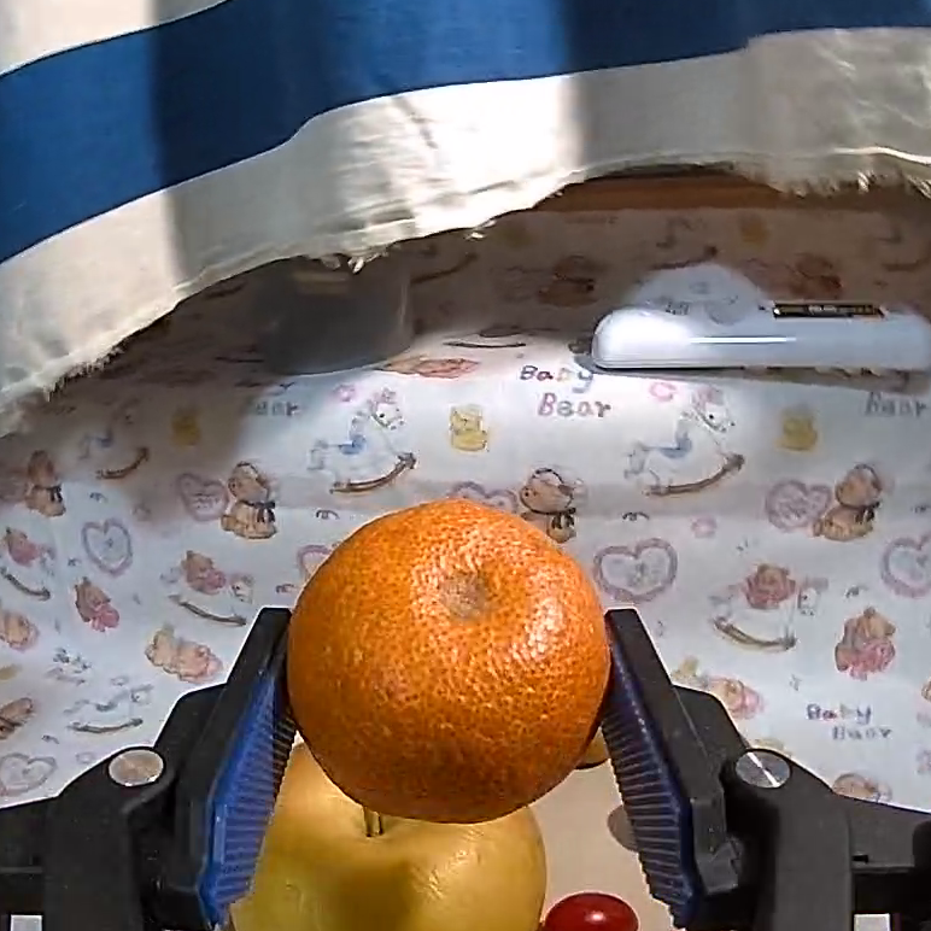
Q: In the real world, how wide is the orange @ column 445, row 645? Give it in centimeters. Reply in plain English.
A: 4.6 cm wide.
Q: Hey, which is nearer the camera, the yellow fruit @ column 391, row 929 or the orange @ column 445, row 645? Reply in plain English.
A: The orange is closest.
